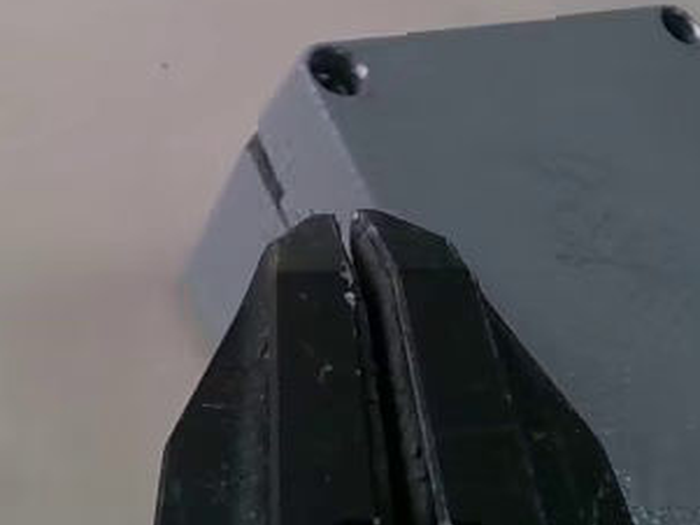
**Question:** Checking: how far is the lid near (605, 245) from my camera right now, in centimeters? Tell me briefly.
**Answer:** Looking through the camera, the lid near (605, 245) is about 12.2 cm away.

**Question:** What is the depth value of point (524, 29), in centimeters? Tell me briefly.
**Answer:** Point (524, 29) is at a depth of 13.3 cm.

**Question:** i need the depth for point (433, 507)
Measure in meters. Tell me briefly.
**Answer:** The camera sees point (433, 507) at a depth of 0.063 m.

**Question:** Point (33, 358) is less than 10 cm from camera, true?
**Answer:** No.

